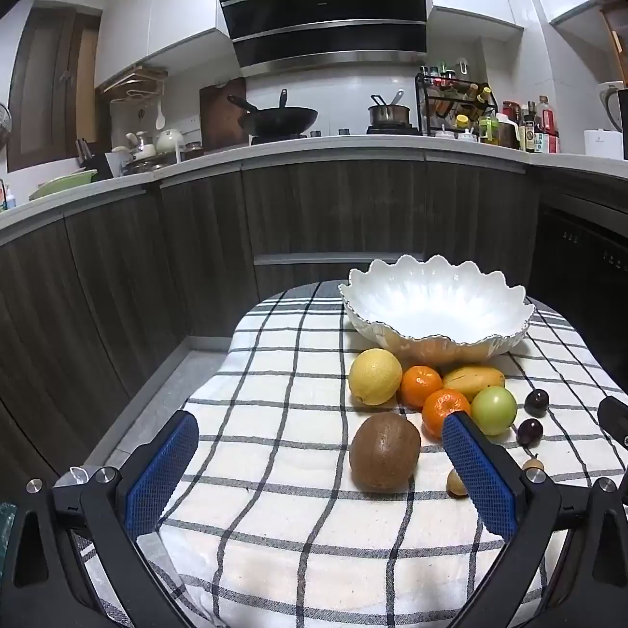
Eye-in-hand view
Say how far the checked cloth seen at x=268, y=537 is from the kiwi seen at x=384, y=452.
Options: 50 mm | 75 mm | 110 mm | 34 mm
110 mm

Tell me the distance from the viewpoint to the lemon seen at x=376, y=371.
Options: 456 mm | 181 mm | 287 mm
287 mm

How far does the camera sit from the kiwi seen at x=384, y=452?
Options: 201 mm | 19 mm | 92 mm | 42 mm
201 mm

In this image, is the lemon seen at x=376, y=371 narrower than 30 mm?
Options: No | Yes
No

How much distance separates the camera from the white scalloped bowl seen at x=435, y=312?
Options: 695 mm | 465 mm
465 mm

